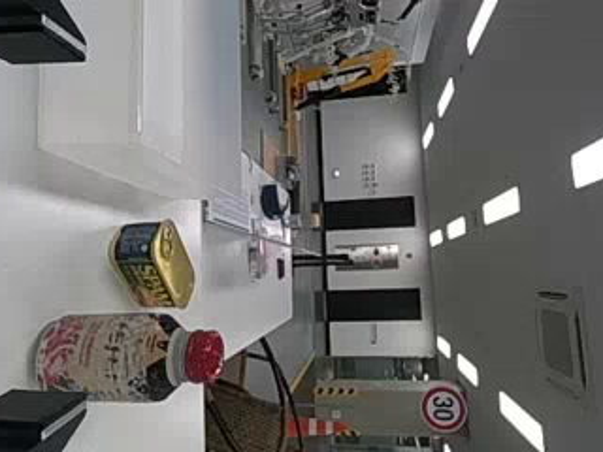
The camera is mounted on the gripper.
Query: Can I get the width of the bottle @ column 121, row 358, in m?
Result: The bottle @ column 121, row 358: about 0.059 meters.
